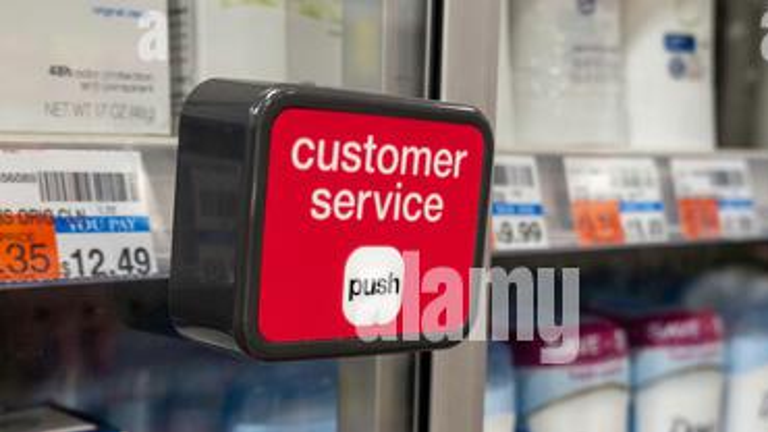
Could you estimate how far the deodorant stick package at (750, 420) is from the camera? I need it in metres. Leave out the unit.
0.84
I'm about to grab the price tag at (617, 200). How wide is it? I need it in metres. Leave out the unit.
0.05
